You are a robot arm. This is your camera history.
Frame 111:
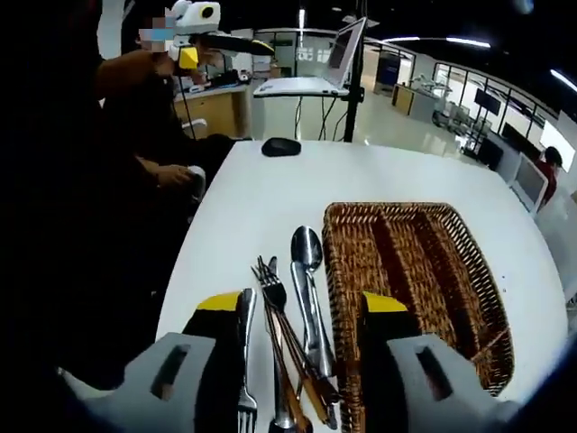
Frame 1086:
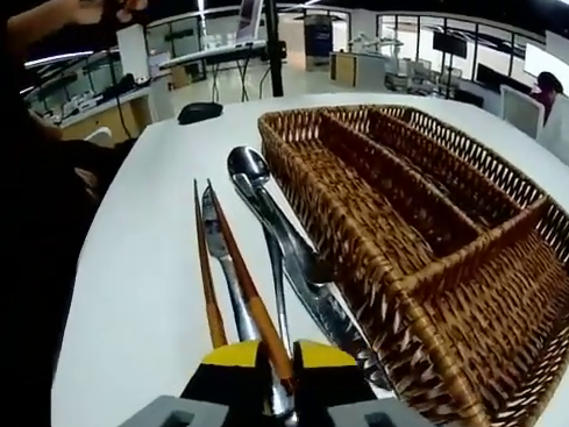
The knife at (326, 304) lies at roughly 5.6 in from the camera.
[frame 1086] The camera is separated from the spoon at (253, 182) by 9.7 in.
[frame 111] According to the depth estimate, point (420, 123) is 141.4 in from the camera.
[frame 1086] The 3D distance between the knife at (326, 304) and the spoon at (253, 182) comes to 5.8 in.
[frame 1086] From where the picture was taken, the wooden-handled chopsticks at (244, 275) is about 6.2 in away.
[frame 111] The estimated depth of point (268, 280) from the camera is 8.9 in.
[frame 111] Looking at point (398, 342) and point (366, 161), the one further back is point (366, 161).
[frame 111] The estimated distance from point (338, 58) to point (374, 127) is 111.9 in.
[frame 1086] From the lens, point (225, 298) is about 5.8 in away.
